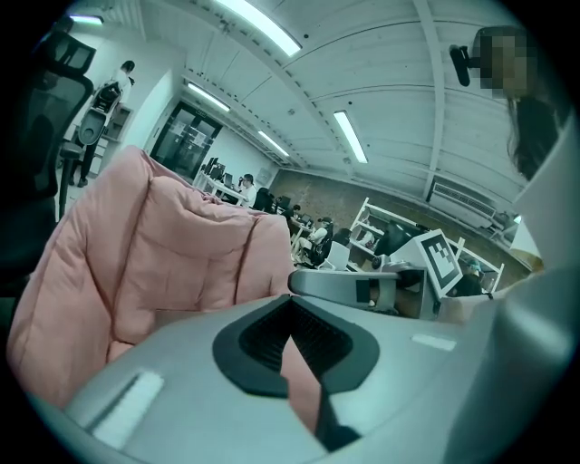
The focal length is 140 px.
Operator: How far off is pixel [247, 194] from whoever took this picture? No need to be exact.
Robot: 103 inches
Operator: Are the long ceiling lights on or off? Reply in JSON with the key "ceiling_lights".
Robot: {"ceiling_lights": "on"}
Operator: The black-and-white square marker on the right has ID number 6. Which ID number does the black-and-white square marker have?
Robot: ID number 6
Operator: Please report the distance between the lens and the pink backrest at [180, 254]. No need to be exact.
Robot: 13 inches
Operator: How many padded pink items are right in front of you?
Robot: Just one
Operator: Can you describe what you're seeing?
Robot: A wide fisheye view of an office or workshop, with a puffy pink padded item close up beside a grey gripper, people working at desks in the background, and a person at the right edge.
